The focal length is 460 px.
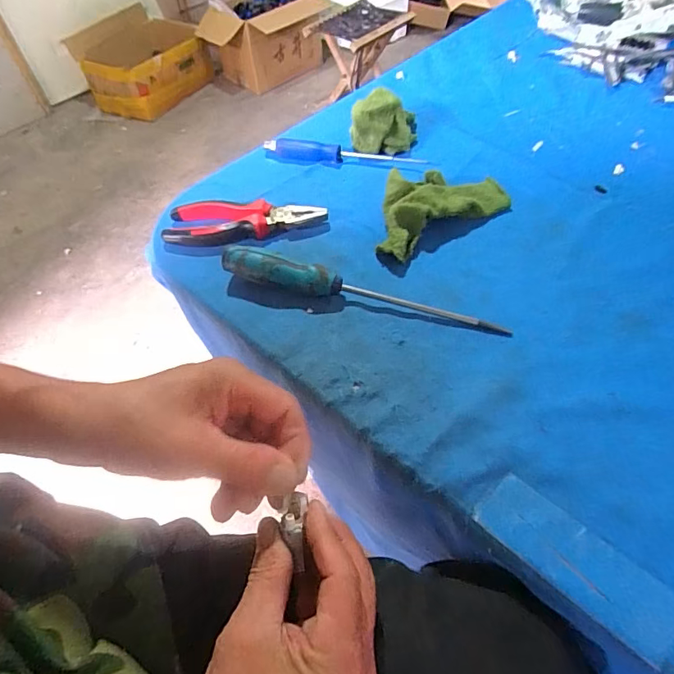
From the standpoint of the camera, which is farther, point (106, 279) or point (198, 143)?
point (198, 143)

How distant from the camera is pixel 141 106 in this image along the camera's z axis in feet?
5.893

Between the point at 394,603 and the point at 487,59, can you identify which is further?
the point at 487,59

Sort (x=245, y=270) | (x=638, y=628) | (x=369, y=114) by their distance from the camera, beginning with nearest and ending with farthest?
(x=638, y=628), (x=245, y=270), (x=369, y=114)

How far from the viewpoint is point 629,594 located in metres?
0.259

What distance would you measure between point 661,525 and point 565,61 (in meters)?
0.632

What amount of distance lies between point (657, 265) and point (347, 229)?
283 mm

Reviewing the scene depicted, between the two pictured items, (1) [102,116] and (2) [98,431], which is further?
(1) [102,116]

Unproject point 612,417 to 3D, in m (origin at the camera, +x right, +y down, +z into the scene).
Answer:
(0.196, 0.057, 0.327)

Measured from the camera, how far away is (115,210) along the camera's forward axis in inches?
59.97

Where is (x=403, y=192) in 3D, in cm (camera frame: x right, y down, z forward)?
(6.4, -13.9, 44.2)

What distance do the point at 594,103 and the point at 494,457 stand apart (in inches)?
19.82

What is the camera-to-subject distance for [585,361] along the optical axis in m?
0.357

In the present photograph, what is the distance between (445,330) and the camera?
1.247ft

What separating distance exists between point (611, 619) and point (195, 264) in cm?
41.3

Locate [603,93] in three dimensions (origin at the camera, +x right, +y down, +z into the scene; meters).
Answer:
(0.338, -0.309, 0.586)

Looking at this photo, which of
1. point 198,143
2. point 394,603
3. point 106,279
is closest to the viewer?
point 394,603

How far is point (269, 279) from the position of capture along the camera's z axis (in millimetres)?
400

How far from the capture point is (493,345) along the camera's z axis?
1.207 feet

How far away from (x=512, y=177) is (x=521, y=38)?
1.140 ft

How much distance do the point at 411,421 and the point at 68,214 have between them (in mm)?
1589

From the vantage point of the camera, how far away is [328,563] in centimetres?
24.8

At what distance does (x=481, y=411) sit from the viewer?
33.2 centimetres
